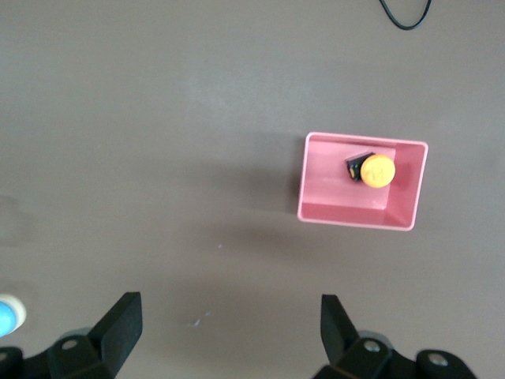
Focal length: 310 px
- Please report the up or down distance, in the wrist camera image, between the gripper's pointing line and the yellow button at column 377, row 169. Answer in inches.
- Up 2.4 inches
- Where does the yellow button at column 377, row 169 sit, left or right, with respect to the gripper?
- Right
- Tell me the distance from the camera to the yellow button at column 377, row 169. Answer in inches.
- Around 13.9 inches
